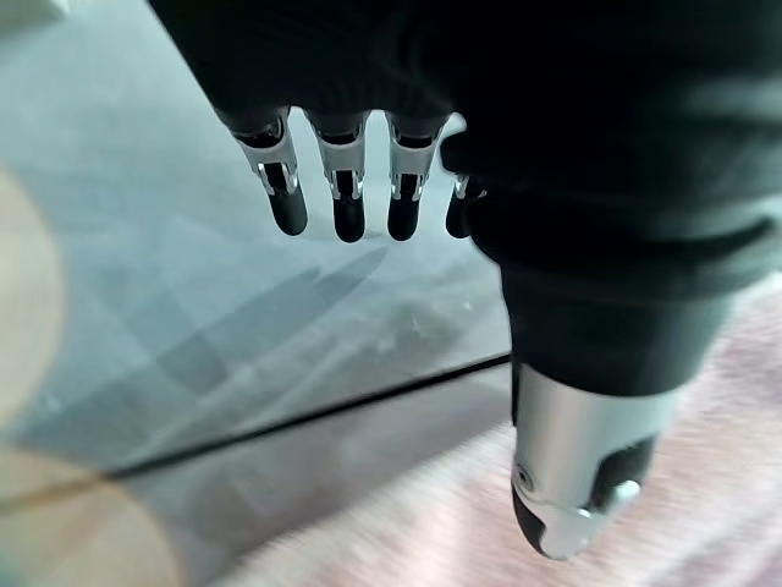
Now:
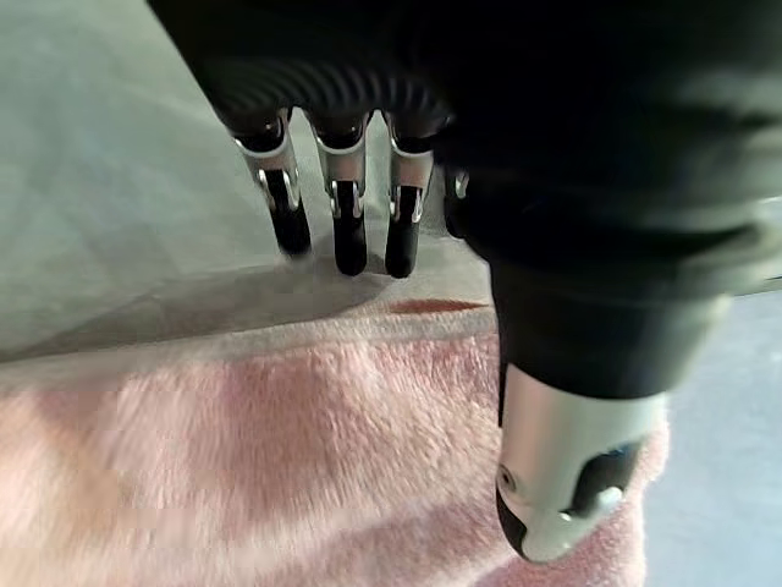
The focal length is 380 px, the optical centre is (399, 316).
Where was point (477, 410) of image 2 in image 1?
hidden
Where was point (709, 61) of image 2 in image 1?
on the gripper
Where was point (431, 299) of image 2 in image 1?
hidden
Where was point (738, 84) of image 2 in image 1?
on the gripper
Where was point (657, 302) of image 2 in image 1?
on the gripper
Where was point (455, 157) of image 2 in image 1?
on the gripper
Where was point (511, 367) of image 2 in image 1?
on the gripper
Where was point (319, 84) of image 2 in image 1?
on the gripper
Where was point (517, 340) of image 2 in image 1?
on the gripper
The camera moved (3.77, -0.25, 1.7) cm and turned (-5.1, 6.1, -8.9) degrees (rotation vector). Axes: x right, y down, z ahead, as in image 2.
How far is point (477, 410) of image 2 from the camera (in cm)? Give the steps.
In image 1: hidden, so can't triangulate
Depth ≈ 12.5 cm
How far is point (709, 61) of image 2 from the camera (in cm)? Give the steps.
In image 1: it moves with the camera, so can't triangulate
Depth ≈ 3.8 cm
